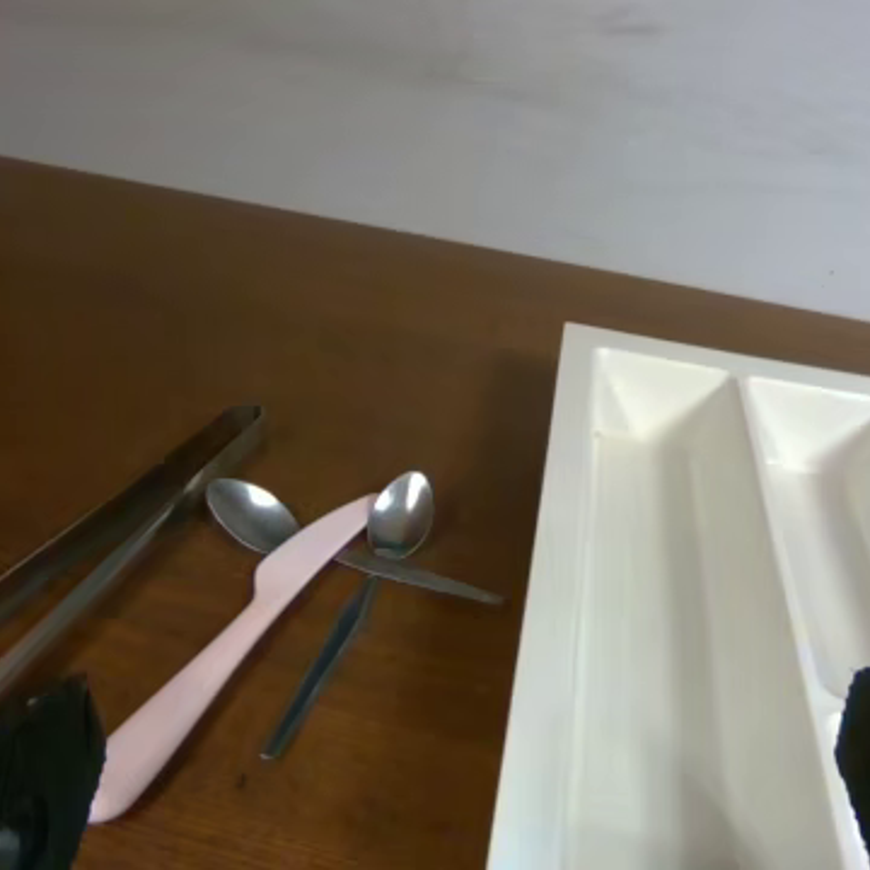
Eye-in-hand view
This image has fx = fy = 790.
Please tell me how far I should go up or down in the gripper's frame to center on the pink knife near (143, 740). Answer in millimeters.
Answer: Down by 125 millimeters
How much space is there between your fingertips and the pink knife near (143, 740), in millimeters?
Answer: Around 198 millimeters
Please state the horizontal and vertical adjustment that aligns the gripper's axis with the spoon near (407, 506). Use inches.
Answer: Left by 1.1 inches; down by 3.9 inches
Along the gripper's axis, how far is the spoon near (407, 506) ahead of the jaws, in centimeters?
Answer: Around 21.3 centimeters
